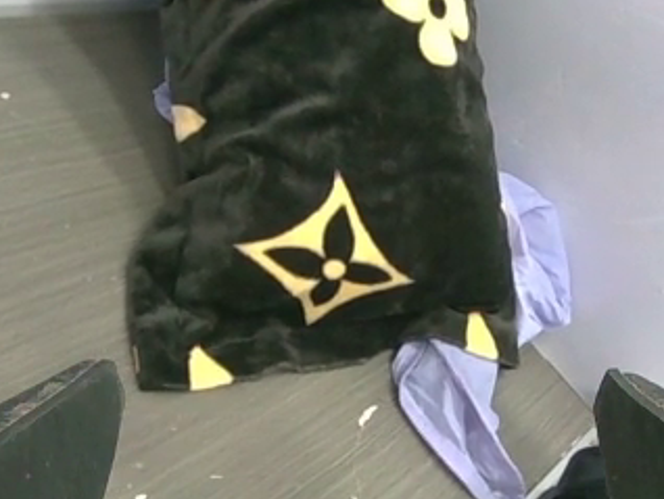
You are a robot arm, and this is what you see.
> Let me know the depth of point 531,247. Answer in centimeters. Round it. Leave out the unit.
93
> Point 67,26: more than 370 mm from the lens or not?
yes
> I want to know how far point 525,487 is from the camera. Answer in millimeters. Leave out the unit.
795
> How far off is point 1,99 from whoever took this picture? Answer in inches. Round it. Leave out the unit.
31
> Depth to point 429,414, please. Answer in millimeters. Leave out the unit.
774
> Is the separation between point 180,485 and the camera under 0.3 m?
no
